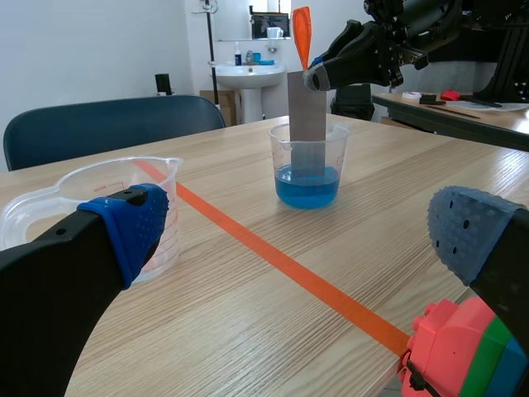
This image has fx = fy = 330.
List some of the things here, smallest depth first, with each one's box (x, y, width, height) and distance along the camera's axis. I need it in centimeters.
- clear cup: [0, 157, 183, 125], 27.8 cm
- clear cup: [270, 124, 80, 85], 36.1 cm
- blue chair: [3, 95, 223, 75], 61.4 cm
- red object: [441, 89, 19, 12], 101.1 cm
- white sink: [216, 62, 70, 61], 234.6 cm
- cardboard box: [199, 90, 38, 37], 265.1 cm
- clear cup: [267, 27, 17, 13], 268.8 cm

